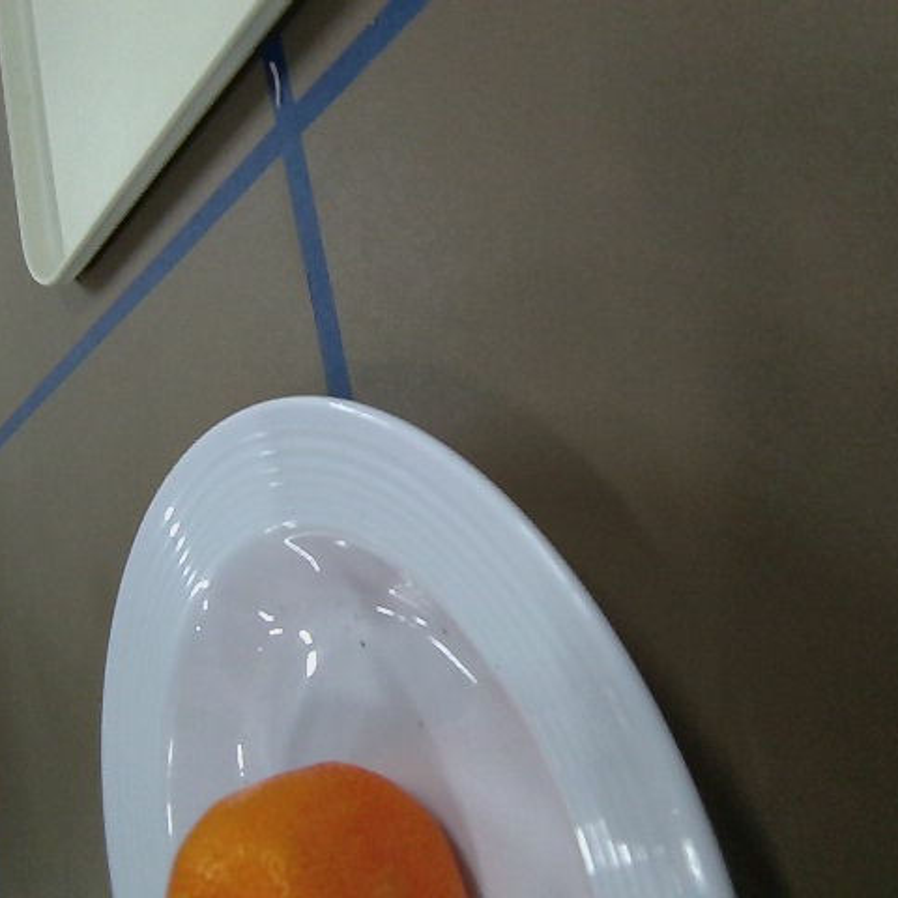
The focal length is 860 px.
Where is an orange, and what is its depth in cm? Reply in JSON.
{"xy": [318, 831], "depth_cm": 18.1}
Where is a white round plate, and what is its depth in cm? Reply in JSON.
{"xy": [274, 489], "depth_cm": 20.6}
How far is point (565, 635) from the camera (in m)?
0.137
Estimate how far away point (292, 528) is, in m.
0.206
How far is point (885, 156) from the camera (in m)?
0.135
